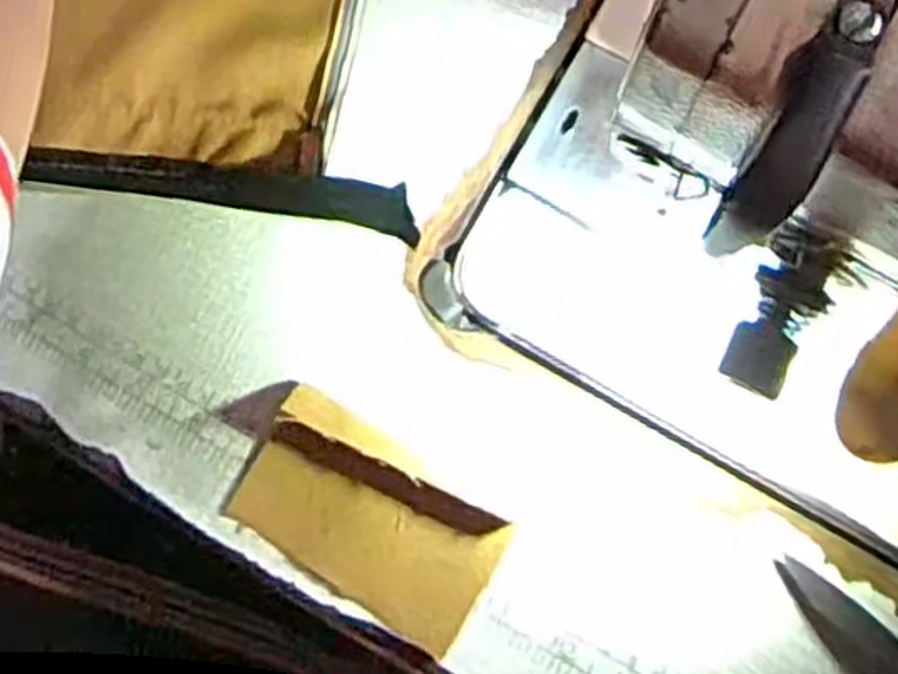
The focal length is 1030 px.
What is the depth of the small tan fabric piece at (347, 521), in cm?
36.8
